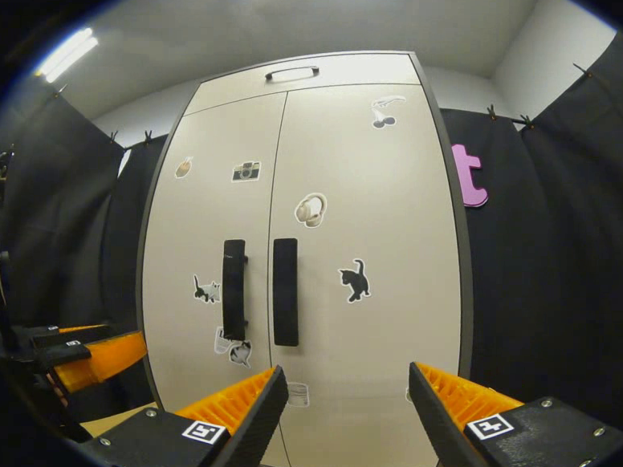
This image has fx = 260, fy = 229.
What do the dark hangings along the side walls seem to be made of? They seem to be made of black fabric.
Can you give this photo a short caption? Robot gripper facing a cream cabinet with stickers
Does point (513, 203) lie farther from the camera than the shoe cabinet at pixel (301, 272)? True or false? true
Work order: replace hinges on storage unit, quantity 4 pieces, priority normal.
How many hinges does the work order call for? The work order calls for 4 pieces.
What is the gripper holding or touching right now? Nothing, it's empty
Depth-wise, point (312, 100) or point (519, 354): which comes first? Point (312, 100) sits closer.
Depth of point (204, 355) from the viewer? Somewhere near 0.314m.
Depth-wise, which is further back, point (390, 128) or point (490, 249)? Point (490, 249), I'd say.
